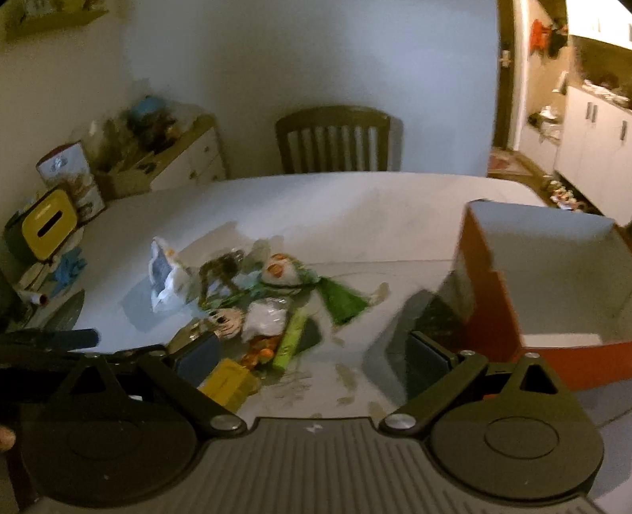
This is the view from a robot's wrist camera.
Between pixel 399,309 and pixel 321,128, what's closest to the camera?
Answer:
Pixel 399,309.
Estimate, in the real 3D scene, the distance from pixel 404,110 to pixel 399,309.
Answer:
107.1 centimeters.
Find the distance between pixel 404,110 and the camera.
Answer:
111.8 centimeters.
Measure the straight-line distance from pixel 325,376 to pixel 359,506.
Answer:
27.0 centimeters.
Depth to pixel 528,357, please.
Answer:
7.4 centimeters.
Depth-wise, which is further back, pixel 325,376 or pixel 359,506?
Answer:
Pixel 325,376.
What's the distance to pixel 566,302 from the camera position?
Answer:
30.6 centimeters.
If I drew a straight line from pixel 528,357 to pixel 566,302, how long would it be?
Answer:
37.1 centimeters.
